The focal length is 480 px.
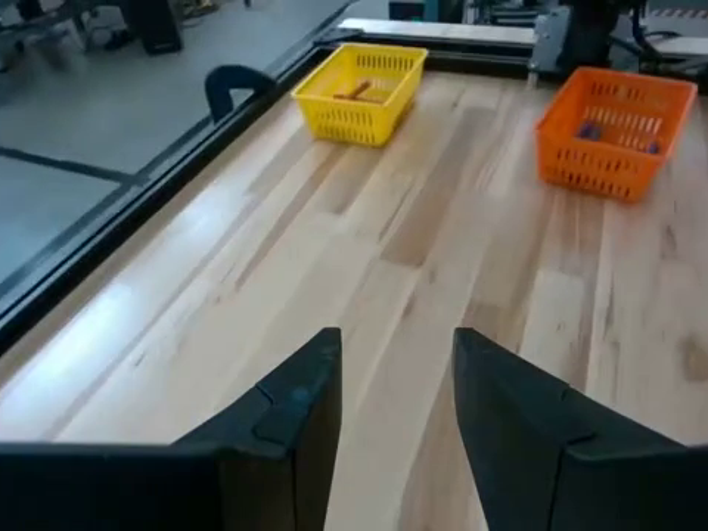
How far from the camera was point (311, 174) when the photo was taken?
1.664 ft

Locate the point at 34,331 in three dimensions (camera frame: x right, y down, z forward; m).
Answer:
(-0.258, 0.053, 0.384)

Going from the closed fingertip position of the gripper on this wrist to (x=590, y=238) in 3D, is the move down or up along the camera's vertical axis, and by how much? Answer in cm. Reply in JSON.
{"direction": "up", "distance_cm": 4.3}

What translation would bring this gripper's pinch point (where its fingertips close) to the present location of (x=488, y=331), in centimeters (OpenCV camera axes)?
(8.6, 2.7, 23.3)

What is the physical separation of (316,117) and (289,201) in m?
0.11

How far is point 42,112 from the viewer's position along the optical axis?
8.882 ft

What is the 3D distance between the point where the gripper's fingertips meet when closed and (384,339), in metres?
0.24

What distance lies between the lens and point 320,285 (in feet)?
1.28

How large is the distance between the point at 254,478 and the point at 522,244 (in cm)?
39.6

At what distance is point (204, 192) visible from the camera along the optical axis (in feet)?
1.65

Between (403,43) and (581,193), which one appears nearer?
(581,193)

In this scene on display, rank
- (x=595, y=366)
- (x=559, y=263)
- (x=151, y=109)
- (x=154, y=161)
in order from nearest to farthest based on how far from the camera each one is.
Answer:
(x=595, y=366), (x=559, y=263), (x=154, y=161), (x=151, y=109)

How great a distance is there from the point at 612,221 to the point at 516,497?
40.2cm

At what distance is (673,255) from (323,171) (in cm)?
33.0

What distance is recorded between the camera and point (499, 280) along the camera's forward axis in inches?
14.84

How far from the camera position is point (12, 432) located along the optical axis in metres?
0.32

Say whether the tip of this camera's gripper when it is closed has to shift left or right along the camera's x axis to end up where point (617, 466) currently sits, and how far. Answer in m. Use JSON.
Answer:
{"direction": "right", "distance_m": 0.017}

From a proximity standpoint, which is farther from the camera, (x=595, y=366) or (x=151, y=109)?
(x=151, y=109)

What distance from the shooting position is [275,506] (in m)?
0.05

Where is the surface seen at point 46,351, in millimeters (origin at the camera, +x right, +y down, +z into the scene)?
(-238, 67, 368)

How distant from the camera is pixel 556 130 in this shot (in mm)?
468

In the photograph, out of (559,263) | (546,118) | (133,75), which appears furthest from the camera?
(133,75)

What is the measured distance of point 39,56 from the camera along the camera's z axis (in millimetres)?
3344

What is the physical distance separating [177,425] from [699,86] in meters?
0.65

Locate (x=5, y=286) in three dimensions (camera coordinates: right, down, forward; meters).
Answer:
(-1.237, 0.076, 1.689)

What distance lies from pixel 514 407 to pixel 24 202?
249.0cm

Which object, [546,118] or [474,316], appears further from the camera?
[546,118]
